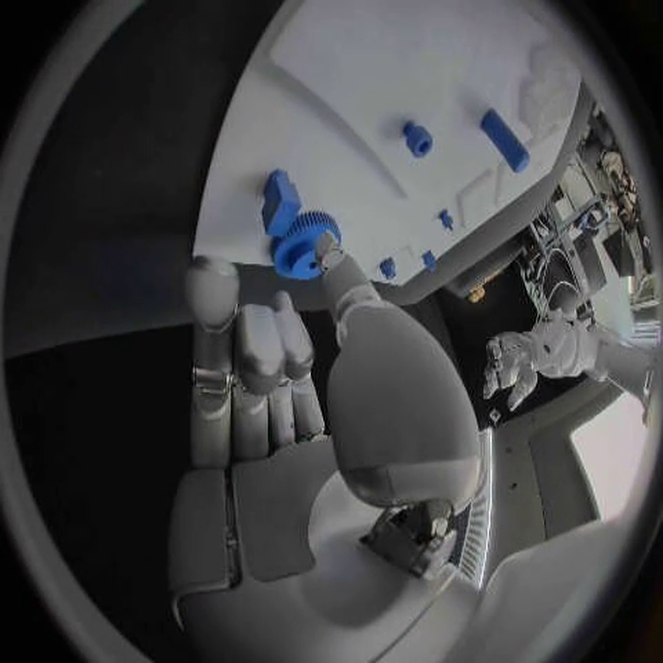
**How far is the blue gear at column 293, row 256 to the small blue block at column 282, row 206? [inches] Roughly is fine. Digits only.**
2

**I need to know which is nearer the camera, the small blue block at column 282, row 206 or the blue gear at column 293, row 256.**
small blue block

